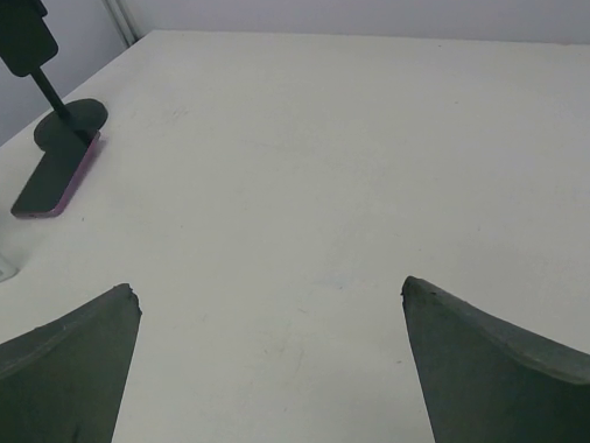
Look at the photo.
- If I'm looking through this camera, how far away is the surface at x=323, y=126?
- 53.0 centimetres
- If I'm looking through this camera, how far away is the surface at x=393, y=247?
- 38.7 centimetres
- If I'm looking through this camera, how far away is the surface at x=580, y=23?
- 52.9 centimetres
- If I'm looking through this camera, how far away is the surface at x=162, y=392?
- 33.5 centimetres
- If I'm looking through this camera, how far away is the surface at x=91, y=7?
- 82.2 centimetres
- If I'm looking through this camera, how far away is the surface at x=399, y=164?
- 45.7 centimetres
